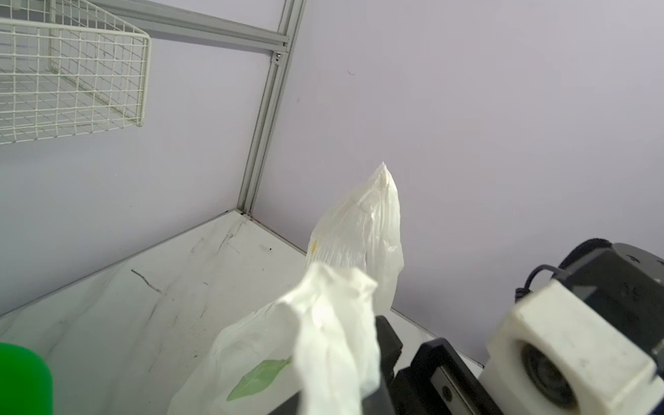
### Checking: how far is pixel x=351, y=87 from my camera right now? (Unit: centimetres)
The estimated depth of pixel x=351, y=87 from the camera is 70.6 centimetres.

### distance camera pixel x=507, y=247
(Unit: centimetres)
The depth of pixel x=507, y=247 is 66.0 centimetres.

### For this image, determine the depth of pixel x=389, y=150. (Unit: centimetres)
The z-distance from the camera to pixel x=389, y=150 is 70.8 centimetres.

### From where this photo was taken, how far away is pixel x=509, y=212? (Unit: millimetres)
The camera is separated from pixel x=509, y=212 by 639 millimetres.

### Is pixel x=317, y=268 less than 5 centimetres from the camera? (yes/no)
No

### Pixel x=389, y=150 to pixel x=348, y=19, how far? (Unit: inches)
Measured point to point, pixel x=389, y=150 and pixel x=348, y=19 are 10.4 inches apart.

